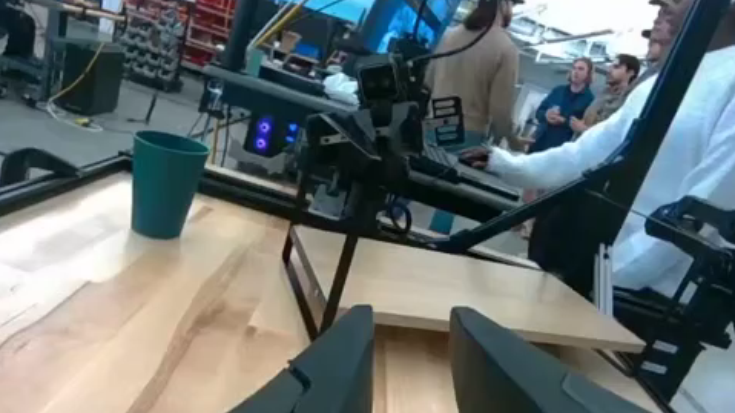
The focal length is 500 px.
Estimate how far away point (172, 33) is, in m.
3.683
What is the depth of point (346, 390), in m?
0.068
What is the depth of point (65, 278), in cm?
41.7
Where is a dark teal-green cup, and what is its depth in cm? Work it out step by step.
Location: (168, 183)
Edges: (132, 184), (196, 185)
Span in pixels = sqrt((196 - 132)^2 + (185 - 184)^2) = 64 px
Actual span ≈ 6.5 cm
Depth = focal length * actual span / span in pixels = 500 * 6.5 / 64 = 50.8 cm
